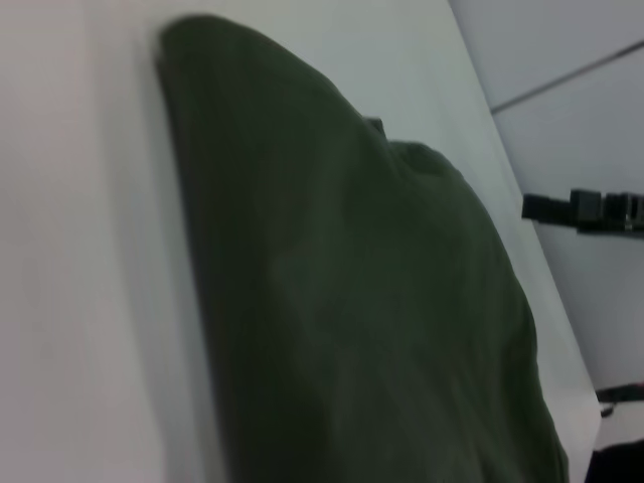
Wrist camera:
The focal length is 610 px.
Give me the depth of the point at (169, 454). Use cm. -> 19.1 cm
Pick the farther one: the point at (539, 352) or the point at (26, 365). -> the point at (539, 352)
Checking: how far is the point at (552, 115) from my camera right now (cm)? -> 74.6 cm
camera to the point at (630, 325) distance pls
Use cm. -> 73.1 cm
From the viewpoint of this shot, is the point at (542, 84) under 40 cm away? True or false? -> false
